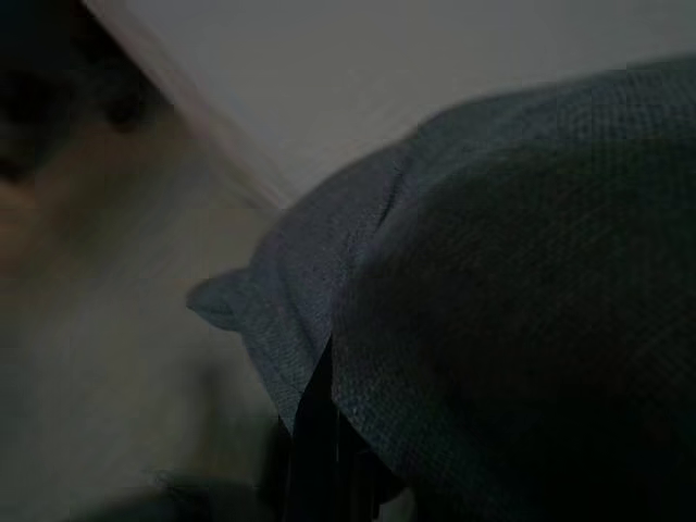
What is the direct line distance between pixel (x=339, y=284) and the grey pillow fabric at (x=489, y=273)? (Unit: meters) around 0.046 meters
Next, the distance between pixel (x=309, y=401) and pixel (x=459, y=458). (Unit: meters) around 0.023 meters
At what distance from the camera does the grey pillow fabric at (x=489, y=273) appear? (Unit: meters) around 0.060 meters
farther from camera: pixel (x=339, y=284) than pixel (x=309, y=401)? yep
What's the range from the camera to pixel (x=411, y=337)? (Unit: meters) around 0.064 meters
